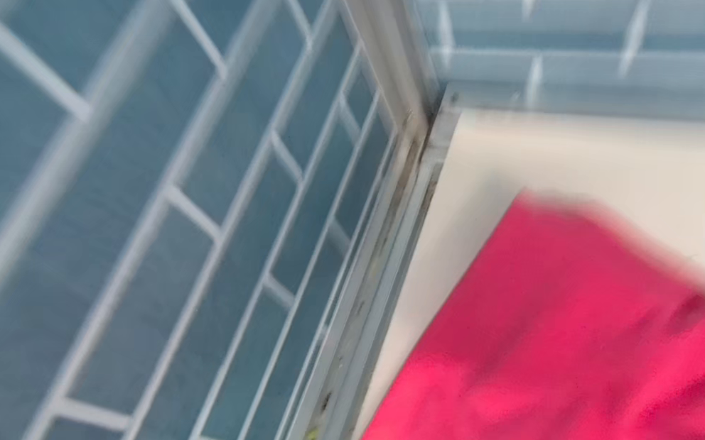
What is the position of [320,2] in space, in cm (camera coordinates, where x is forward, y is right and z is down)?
(32.8, -1.7, -12.5)

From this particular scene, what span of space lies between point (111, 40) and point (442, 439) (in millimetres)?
228

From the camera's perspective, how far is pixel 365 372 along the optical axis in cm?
30.7

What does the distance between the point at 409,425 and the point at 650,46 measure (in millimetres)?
250

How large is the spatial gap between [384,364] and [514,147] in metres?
0.181

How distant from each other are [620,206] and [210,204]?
25.3cm

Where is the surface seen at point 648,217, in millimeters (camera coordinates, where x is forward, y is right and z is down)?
(288, 191, -1)

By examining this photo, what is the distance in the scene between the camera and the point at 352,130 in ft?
1.218

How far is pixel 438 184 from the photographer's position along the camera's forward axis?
36.4cm

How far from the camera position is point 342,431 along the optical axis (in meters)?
0.291

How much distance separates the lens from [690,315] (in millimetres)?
229

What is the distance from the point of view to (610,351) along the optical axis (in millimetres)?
234

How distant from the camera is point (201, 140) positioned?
0.847ft

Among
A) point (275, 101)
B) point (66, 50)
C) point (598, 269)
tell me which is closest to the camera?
point (66, 50)

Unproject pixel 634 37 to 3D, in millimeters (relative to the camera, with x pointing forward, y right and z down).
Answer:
(276, 166, -98)

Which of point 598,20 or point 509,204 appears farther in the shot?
point 509,204

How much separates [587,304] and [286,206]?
19.4cm

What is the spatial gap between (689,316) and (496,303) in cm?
10.5

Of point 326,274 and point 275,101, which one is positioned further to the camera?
point 326,274

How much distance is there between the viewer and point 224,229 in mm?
276

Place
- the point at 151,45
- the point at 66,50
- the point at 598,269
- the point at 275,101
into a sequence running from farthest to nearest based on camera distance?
the point at 275,101 > the point at 598,269 > the point at 151,45 > the point at 66,50

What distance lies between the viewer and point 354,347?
321 mm

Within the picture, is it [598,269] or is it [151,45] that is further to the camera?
[598,269]
